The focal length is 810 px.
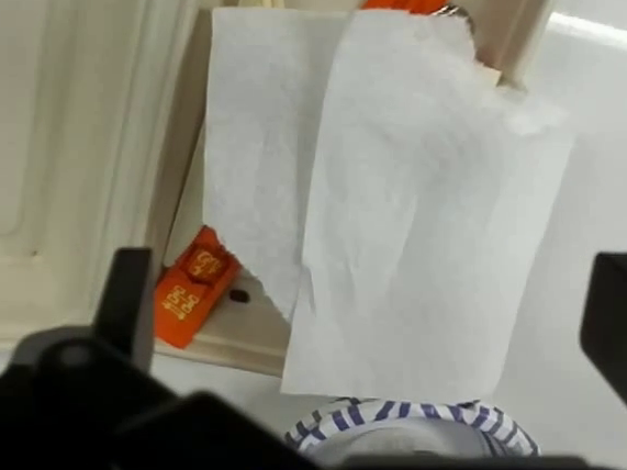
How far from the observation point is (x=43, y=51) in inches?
13.37

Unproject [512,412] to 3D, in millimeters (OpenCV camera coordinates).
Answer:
(108, 98, 469)

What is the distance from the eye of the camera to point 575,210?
40.9cm

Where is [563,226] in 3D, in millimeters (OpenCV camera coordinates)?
(121, -5, 413)

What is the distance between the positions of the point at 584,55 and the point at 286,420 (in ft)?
0.801

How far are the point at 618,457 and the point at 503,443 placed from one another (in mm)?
112

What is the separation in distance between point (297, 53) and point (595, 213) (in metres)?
0.186

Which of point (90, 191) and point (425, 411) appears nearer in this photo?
point (90, 191)

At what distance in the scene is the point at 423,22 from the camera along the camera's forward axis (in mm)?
323

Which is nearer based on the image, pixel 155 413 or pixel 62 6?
pixel 155 413

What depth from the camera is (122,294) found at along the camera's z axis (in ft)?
0.438

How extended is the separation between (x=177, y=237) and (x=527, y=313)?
18.7 centimetres

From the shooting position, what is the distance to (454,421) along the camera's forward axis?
41.6 centimetres

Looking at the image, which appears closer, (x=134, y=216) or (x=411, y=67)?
(x=411, y=67)

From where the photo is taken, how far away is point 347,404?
41.0 cm

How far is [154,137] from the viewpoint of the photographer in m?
0.347

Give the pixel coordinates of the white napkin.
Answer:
(417,216)

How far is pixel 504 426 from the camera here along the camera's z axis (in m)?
0.413
